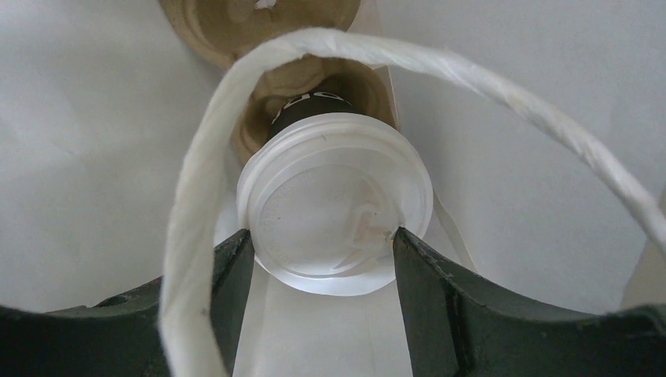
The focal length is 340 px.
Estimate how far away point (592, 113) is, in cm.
28.0
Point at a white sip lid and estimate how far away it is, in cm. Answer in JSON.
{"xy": [336, 186], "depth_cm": 13.2}
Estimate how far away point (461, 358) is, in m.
0.074
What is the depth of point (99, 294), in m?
0.216
